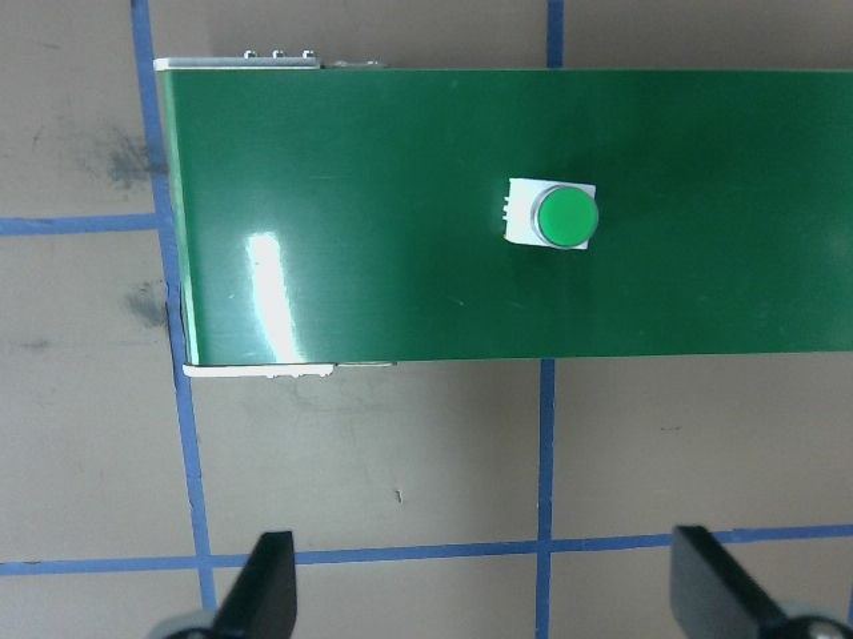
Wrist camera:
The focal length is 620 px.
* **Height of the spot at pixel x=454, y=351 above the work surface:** 69 mm
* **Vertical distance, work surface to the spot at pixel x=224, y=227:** 66 mm
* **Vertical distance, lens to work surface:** 395 mm
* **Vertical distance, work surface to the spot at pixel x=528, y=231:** 77 mm
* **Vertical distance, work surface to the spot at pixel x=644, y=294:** 68 mm
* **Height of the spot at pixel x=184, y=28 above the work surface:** 0 mm
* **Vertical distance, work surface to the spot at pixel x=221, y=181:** 67 mm
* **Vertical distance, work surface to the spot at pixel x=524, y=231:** 76 mm
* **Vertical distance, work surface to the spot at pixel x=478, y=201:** 67 mm
